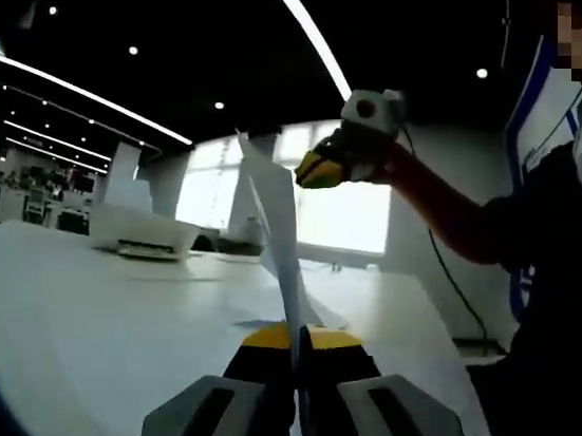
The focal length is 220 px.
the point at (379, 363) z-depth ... 0.218 m
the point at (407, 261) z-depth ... 2.141 m
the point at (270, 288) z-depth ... 0.608 m
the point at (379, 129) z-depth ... 0.257 m
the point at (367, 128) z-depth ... 0.269 m
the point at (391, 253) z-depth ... 2.246 m
